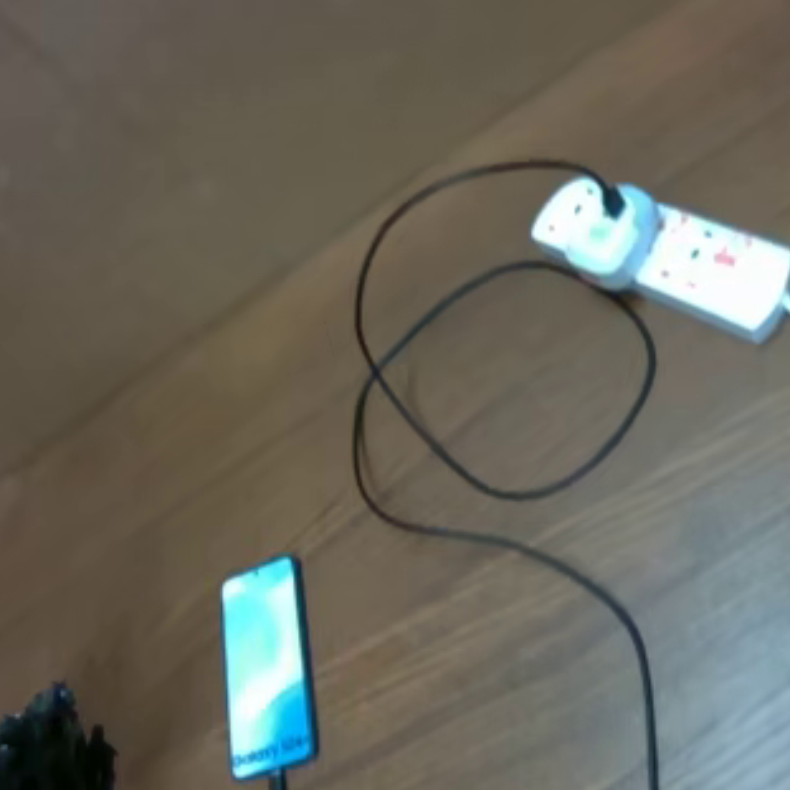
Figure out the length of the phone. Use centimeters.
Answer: 15.6 cm
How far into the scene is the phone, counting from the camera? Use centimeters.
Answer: 62.5 cm
